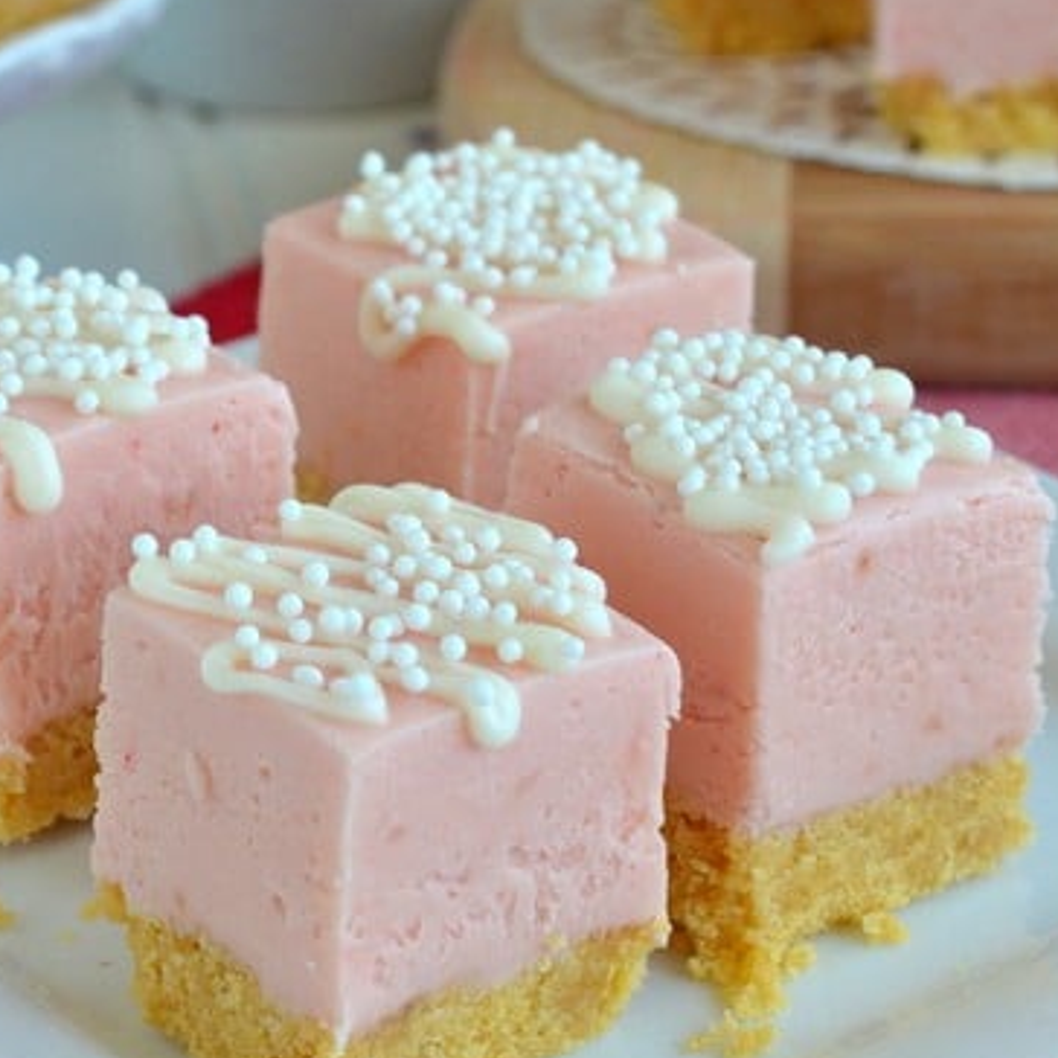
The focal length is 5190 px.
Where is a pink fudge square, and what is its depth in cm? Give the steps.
Pixel: (806, 635)
Edges: (736, 332), (876, 937)
Apparent span = √((876 − 736)² + (937 − 332)²) = 621 px
Real span ≈ 4.3 cm
Distance = focal length × real span / apparent span = 5190 × 4.3 / 621 = 35.9 cm
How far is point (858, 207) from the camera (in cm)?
47.4
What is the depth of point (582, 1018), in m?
0.351
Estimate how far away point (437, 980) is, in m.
0.340
